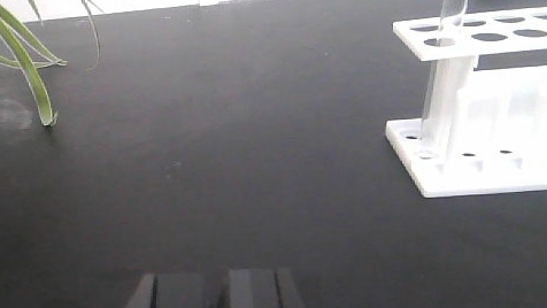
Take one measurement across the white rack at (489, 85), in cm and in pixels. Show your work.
Actual size ≈ 13.5 cm
Edges: (485, 13), (497, 192)
Size in the image = √((497 − 485)² + (192 − 13)²) = 179 px
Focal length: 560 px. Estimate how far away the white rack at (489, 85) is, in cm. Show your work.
Distance from the camera = focal length × actual size / size in the image = 560 × 13.5 / 179 = 42.2 cm
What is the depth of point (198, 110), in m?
0.55
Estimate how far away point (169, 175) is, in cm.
44.9
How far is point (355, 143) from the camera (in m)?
0.47
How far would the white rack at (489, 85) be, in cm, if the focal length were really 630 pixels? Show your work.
Distance from the camera = focal length × actual size / size in the image = 630 × 13.5 / 179 = 47.5 cm
